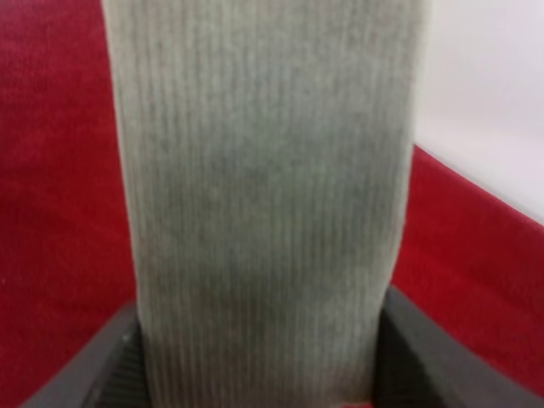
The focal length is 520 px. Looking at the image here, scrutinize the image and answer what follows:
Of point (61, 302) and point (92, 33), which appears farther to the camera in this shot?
point (92, 33)

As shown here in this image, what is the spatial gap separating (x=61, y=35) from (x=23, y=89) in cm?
6.8

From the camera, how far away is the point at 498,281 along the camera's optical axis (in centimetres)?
36.7

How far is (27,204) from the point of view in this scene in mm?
406

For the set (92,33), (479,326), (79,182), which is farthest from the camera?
(92,33)

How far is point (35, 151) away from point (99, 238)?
0.108 m

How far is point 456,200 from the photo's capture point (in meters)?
0.393

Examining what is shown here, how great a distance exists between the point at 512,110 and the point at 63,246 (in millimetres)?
347

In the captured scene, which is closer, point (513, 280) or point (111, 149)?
point (513, 280)

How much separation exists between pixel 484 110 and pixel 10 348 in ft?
1.220

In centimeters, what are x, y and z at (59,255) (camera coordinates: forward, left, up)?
(38.0, 15.7, -2.9)

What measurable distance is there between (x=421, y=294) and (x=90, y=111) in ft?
1.038

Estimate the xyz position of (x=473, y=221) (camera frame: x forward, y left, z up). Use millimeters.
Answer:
(385, -144, -5)

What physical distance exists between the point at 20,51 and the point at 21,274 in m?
0.241

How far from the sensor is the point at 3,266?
14.70 inches

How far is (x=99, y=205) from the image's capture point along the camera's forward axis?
406mm

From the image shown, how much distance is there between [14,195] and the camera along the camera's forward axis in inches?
16.16

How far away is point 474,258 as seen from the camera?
0.375 meters

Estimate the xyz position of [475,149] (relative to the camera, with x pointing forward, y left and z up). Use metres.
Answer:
(0.395, -0.149, 0.049)

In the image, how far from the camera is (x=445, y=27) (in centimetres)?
41.8

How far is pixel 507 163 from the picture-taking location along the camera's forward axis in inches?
15.26

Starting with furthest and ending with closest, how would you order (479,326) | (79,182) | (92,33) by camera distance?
(92,33) → (79,182) → (479,326)
